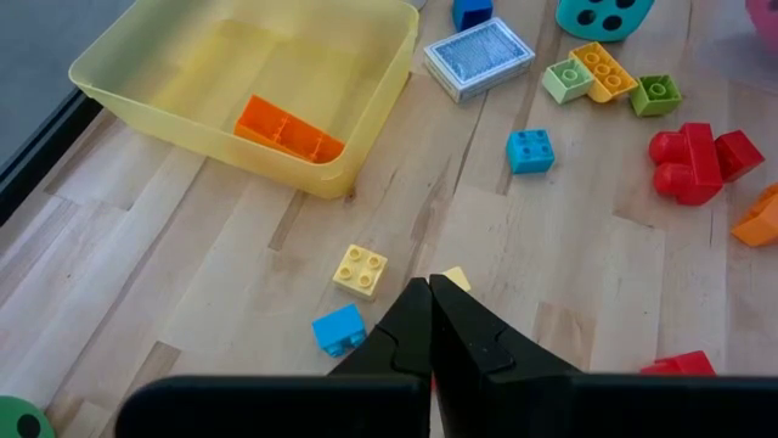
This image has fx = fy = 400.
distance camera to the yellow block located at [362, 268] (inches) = 11.6
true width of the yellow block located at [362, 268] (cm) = 3.1
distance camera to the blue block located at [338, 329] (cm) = 26.4
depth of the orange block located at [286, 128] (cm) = 31.6
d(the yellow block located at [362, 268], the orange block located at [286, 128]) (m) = 0.128
